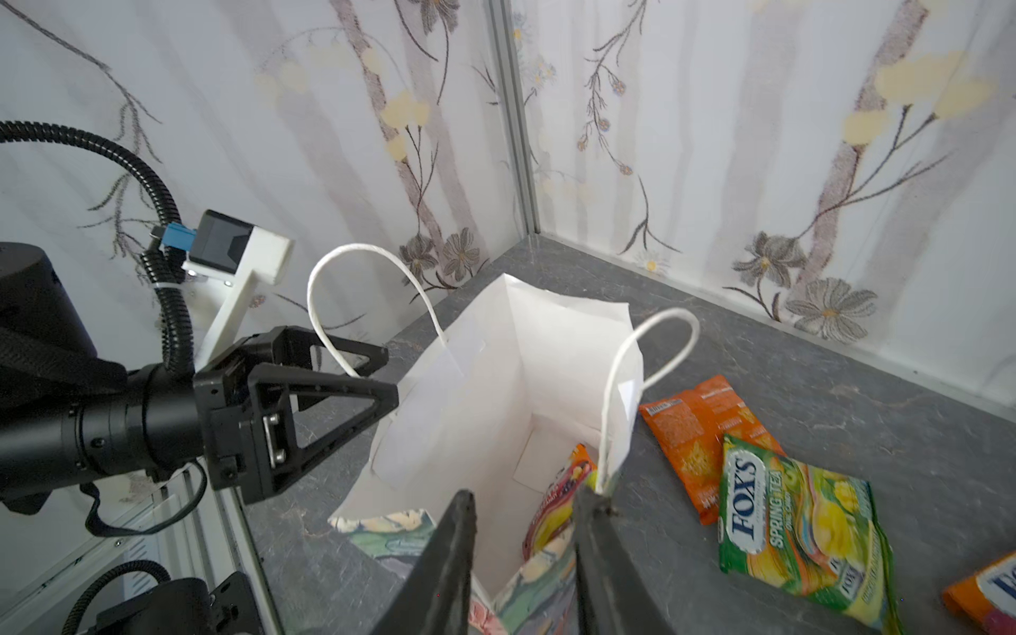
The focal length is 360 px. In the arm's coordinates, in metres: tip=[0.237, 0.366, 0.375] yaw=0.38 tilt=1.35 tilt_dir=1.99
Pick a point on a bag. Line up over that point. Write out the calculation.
Bag: at (524, 382)
Going straight down, the gripper lands: below the image
Offset right in the image ≈ -0.033 m
Offset up in the image ≈ 0.227 m
Image right, in the arm's axes = (cos(yaw), sin(yaw)) = (cos(0.38), sin(0.38)) = (0.929, 0.371)
Image up, in the arm's axes = (-sin(yaw), cos(yaw)) = (-0.371, 0.929)
Move = offset right * image right + offset up * image up = -0.033 * (0.929, 0.371) + 0.227 * (-0.371, 0.929) = (-0.115, 0.199) m
Target = tip + move = (0.237, 0.366) + (-0.115, 0.199) = (0.122, 0.565) m
Distance to move = sqrt((-0.115)^2 + 0.199^2) = 0.230 m
Already lined up (within 0.02 m)? 0.230 >= 0.02, so no
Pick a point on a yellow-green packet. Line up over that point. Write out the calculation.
Yellow-green packet: at (802, 536)
Going straight down, the gripper lands: below the image
Offset right in the image ≈ 0.220 m
Offset up in the image ≈ 0.090 m
Image right, in the arm's axes = (cos(yaw), sin(yaw)) = (cos(0.38), sin(0.38)) = (0.929, 0.371)
Image up, in the arm's axes = (-sin(yaw), cos(yaw)) = (-0.371, 0.929)
Move = offset right * image right + offset up * image up = 0.220 * (0.929, 0.371) + 0.090 * (-0.371, 0.929) = (0.171, 0.165) m
Target = tip + move = (0.237, 0.366) + (0.171, 0.165) = (0.408, 0.531) m
Distance to move = sqrt(0.171^2 + 0.165^2) = 0.238 m
Already lined up (within 0.02 m)? 0.238 >= 0.02, so no
